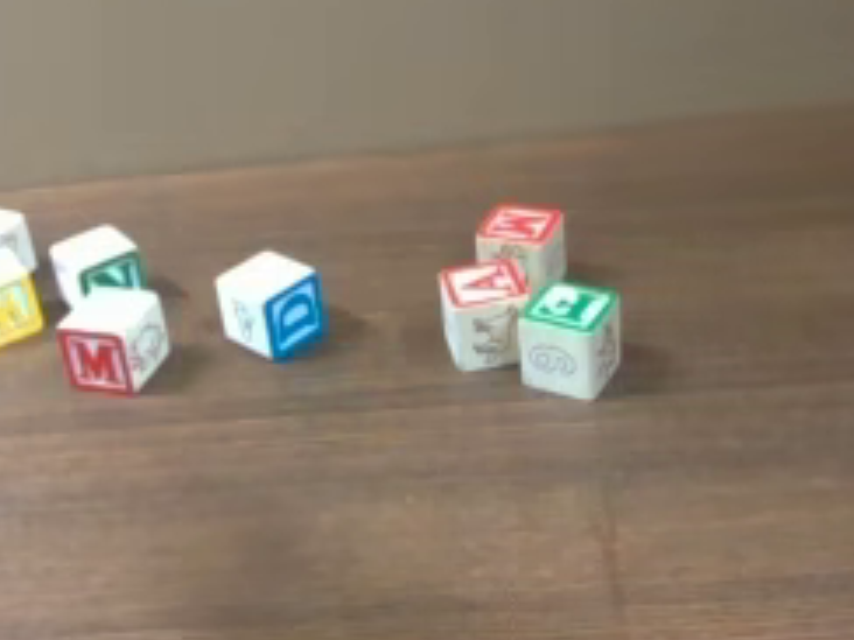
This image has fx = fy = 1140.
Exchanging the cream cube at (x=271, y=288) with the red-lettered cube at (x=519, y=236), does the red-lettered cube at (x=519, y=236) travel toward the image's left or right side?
left
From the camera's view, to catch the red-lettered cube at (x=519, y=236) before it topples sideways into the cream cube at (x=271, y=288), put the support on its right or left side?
left
